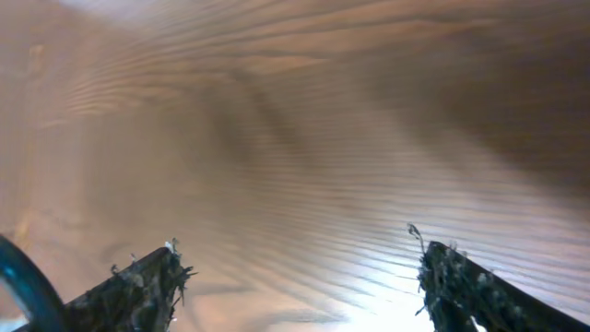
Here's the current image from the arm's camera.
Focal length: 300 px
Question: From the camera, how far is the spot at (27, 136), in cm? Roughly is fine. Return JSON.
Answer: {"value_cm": 74}

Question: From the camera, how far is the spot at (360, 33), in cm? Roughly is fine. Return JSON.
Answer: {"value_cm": 20}

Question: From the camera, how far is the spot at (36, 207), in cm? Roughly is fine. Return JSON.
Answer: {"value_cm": 68}

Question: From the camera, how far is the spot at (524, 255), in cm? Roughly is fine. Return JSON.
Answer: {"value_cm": 14}

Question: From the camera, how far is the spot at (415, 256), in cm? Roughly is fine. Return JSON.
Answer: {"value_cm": 17}

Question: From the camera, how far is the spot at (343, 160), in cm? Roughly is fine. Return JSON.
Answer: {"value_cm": 20}

